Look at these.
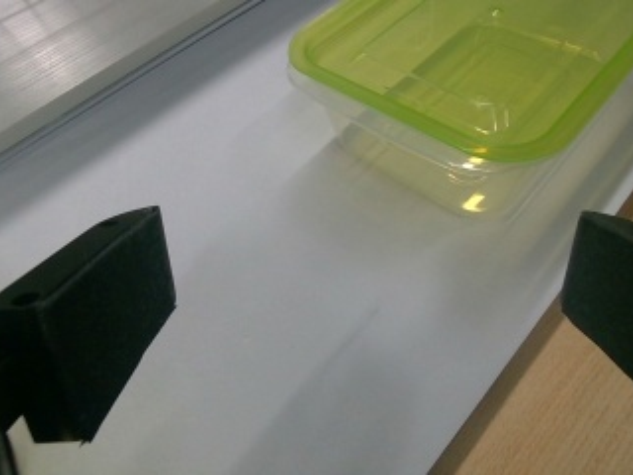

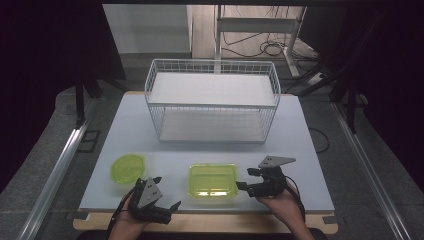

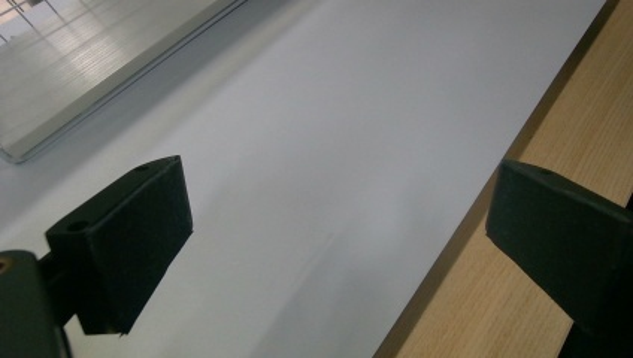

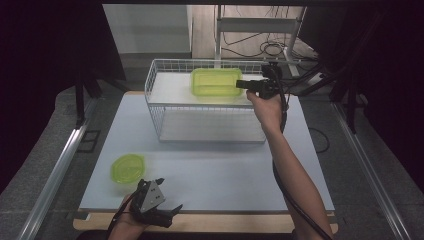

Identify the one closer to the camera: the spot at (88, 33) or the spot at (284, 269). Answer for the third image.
the spot at (284, 269)

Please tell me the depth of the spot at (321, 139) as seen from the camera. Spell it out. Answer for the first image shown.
twenty-one centimetres

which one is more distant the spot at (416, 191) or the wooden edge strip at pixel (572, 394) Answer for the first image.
the spot at (416, 191)

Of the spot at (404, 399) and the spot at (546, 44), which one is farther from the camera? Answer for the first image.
the spot at (546, 44)

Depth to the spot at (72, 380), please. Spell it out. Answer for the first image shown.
seven centimetres

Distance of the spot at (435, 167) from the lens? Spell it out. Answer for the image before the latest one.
seventeen centimetres

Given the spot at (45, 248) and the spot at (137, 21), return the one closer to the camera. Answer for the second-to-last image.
the spot at (45, 248)

